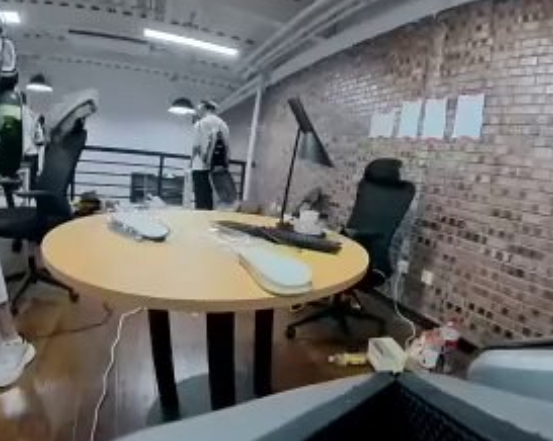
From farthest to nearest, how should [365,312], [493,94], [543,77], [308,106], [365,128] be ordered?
[308,106], [365,128], [365,312], [493,94], [543,77]

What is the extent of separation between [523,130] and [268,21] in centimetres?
324.3

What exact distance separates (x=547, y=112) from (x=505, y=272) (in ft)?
3.173

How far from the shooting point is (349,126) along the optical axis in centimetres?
301.8

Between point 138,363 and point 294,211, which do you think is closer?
point 138,363

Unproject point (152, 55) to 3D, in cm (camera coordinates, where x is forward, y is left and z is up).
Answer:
(518.2, 226.8, 277.5)

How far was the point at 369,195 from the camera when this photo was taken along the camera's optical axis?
2.017 m

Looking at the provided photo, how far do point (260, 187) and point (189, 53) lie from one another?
2.644m

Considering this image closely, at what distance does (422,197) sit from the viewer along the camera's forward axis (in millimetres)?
2037

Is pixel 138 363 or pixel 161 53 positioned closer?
pixel 138 363

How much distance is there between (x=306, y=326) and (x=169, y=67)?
17.032 ft

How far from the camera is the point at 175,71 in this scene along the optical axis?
17.679 feet

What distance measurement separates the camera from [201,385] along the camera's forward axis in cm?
141.4

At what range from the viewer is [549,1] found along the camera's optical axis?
3.555 ft

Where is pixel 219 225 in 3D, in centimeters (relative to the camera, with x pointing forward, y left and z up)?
(112.4, 19.8, -1.7)

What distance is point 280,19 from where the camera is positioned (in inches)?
135.27

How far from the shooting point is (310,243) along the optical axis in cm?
99.6

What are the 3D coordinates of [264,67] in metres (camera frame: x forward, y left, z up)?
(5.438, 0.337, 2.747)

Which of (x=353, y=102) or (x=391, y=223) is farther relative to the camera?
(x=353, y=102)

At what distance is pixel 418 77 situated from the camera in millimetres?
2116

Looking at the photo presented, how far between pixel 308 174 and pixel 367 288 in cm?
226.1

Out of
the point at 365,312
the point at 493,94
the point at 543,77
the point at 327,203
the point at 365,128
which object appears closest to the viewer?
the point at 543,77

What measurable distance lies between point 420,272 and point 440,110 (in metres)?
1.218
